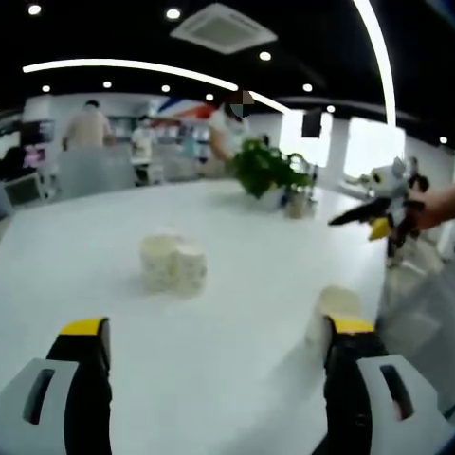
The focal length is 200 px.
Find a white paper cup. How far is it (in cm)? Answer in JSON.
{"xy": [191, 264], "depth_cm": 32.9}
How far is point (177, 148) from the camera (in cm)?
274.6
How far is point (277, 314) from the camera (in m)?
0.320
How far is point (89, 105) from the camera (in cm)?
165.9
